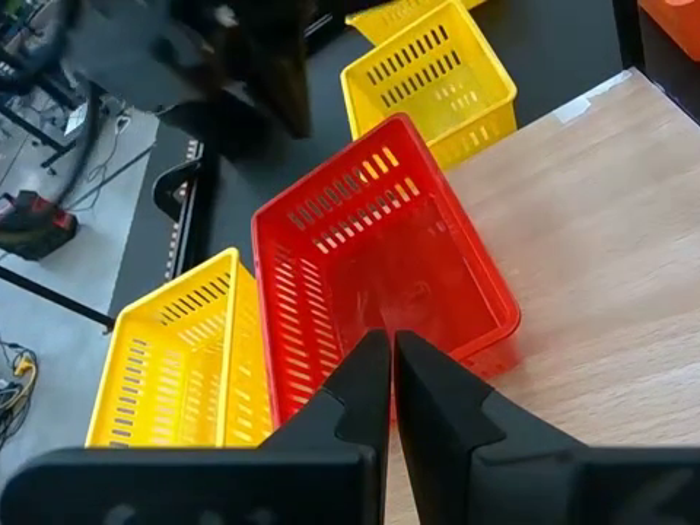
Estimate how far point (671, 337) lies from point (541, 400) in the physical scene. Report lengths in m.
0.06

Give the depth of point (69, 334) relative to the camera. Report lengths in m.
2.56

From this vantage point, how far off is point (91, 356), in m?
2.33

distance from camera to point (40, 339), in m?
2.74

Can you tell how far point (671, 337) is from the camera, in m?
0.18

